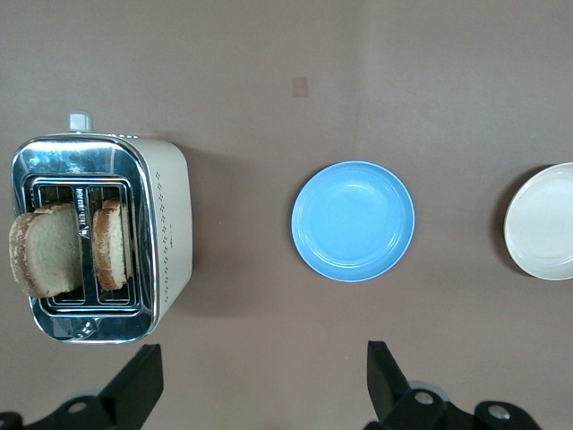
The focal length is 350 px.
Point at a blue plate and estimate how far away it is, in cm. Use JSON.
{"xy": [353, 214], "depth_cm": 56.9}
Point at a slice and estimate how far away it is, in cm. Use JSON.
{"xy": [45, 239], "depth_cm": 36.8}
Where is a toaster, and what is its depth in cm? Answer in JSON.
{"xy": [82, 167], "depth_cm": 37.4}
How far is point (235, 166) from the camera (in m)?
0.557
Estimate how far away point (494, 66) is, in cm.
53.6
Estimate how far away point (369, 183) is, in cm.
55.7
